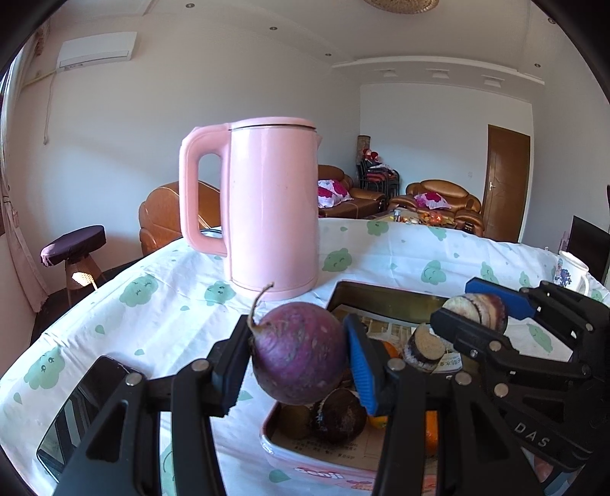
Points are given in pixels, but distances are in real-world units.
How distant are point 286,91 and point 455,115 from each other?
117.91 inches

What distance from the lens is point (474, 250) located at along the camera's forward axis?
38.3 cm

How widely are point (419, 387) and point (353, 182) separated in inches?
172.74

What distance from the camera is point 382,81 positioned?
133.90 inches

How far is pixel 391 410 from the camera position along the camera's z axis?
6.1cm

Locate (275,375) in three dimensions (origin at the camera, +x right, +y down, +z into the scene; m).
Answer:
(-0.009, 0.046, 0.087)

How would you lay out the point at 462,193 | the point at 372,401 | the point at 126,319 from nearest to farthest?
the point at 372,401
the point at 126,319
the point at 462,193

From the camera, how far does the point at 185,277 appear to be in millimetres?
324

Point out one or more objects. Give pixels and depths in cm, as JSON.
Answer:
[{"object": "cloth-covered counter", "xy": [400, 263], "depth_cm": 38.6}, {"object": "purple turnip", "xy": [299, 350], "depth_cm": 8.8}]

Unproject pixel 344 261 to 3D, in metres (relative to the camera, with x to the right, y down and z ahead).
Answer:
(0.080, 0.000, 0.398)

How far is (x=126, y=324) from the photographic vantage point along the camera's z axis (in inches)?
8.50

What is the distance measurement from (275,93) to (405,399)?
337.3cm

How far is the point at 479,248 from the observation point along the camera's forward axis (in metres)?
0.382

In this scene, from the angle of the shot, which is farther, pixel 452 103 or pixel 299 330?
pixel 452 103

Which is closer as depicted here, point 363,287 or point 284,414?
point 284,414

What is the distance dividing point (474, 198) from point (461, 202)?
0.924 ft

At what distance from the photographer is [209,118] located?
2039 millimetres

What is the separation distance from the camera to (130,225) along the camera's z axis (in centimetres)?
177.5
